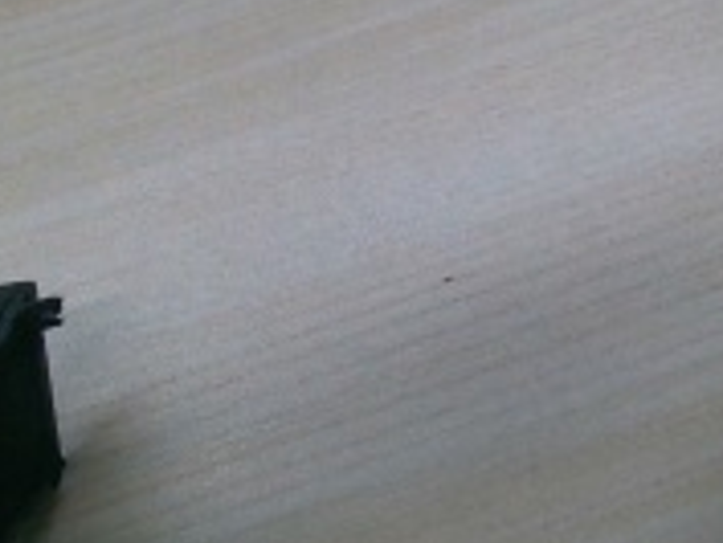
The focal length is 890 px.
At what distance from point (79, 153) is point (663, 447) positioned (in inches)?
3.23

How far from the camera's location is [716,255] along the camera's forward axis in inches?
4.26

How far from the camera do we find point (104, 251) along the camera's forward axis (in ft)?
0.367

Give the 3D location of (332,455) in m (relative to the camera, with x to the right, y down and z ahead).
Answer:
(-0.003, 0.020, 0.099)

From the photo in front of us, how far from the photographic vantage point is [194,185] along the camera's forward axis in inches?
4.56

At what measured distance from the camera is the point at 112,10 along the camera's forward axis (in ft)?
0.427

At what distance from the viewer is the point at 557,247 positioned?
0.360 ft

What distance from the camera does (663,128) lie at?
4.61 inches

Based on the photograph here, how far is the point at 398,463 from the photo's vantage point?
9.8 cm

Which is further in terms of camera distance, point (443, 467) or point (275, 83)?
point (275, 83)

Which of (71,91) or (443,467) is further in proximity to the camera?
(71,91)

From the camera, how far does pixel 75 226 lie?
0.373 ft

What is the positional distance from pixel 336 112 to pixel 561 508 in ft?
0.194

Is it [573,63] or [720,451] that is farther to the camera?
[573,63]

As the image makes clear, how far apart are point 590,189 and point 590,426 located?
3.2 cm

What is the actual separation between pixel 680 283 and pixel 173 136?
0.223ft

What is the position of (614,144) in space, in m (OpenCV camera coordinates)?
(0.034, -0.017, 0.116)

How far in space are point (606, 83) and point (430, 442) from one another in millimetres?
56

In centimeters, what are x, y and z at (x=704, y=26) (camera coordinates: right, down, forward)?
(4.9, -3.5, 12.5)

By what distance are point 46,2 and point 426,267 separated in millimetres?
70

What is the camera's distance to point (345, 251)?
110mm
